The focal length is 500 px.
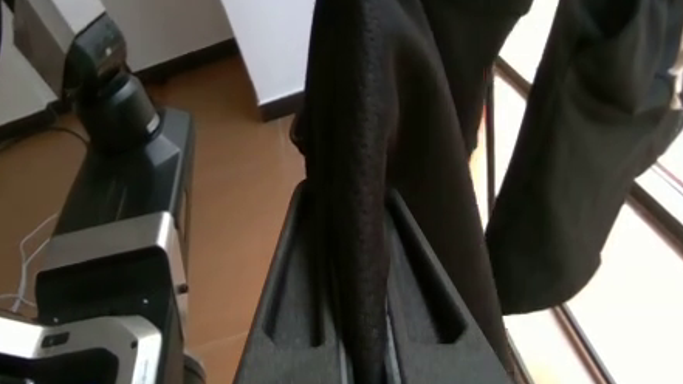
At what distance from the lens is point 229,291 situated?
1.48 m

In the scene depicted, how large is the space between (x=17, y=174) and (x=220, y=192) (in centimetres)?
130.0

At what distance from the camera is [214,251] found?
1.62m

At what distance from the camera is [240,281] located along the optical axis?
4.948ft

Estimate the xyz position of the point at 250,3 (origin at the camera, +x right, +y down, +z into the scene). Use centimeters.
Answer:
(-36.2, -74.0, 196.7)

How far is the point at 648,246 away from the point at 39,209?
2.27 meters

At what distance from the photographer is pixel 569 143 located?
0.50m

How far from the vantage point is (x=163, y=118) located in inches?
24.33

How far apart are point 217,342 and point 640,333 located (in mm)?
1058

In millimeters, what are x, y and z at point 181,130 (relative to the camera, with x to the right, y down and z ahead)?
(-200, -76, 614)

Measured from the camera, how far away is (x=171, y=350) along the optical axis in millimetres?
426

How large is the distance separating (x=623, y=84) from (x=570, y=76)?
0.136ft

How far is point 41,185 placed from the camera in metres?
2.25

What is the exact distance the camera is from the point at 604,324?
1.22m

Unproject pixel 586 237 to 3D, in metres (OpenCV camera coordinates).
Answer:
(0.278, 0.053, 0.583)

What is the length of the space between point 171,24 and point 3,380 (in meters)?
2.42

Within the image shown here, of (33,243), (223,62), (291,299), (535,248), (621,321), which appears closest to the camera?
(291,299)

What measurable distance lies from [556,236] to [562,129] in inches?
5.18

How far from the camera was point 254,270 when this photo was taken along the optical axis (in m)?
1.53

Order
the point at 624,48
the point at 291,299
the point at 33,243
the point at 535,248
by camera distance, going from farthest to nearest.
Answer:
the point at 33,243 > the point at 535,248 > the point at 624,48 > the point at 291,299

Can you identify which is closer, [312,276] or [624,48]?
[312,276]

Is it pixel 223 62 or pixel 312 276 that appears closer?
pixel 312 276

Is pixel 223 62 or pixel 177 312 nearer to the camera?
pixel 177 312
